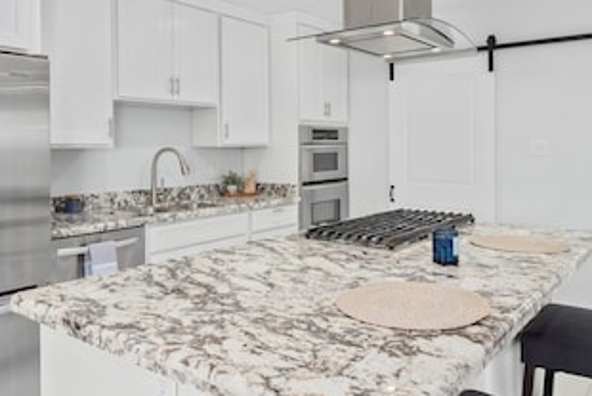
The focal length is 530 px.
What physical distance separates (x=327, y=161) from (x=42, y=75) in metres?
2.57

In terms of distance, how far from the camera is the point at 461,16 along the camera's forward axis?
13.7 ft

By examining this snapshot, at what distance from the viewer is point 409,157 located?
4.52m

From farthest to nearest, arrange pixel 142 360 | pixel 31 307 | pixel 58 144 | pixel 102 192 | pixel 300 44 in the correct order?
pixel 300 44, pixel 102 192, pixel 58 144, pixel 31 307, pixel 142 360

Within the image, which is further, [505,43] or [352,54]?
[352,54]

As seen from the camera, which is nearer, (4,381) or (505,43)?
(4,381)

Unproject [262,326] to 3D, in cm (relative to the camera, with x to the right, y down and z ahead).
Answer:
(-7, 28, 121)

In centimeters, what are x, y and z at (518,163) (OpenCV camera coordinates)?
(168, -27, 402)

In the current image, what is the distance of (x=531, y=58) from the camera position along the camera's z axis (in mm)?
3899

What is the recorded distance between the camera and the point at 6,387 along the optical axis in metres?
2.45

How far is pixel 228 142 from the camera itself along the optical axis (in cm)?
400

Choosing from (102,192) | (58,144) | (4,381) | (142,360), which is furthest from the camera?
(102,192)

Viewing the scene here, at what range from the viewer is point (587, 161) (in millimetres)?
3750

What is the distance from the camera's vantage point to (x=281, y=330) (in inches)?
46.9

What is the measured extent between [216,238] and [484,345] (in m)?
2.66

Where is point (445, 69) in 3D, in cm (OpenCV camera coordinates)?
(122, -105, 426)

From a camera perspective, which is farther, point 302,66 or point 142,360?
point 302,66

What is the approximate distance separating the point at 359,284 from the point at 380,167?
3341 mm

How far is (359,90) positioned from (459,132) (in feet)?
3.26

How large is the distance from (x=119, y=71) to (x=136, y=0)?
1.58ft

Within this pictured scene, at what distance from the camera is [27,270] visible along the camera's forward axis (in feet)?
8.06

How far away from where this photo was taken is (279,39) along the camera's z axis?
4240 millimetres

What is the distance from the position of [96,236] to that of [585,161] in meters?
3.25
